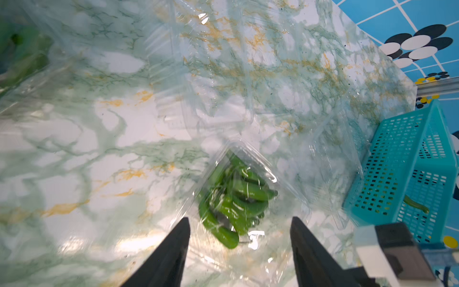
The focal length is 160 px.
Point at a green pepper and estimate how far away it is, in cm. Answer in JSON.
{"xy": [227, 236], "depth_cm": 22.3}
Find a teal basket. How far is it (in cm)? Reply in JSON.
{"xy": [410, 162], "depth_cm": 31.6}
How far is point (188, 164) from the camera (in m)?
0.23
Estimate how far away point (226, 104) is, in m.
0.25
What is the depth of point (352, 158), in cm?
39.8
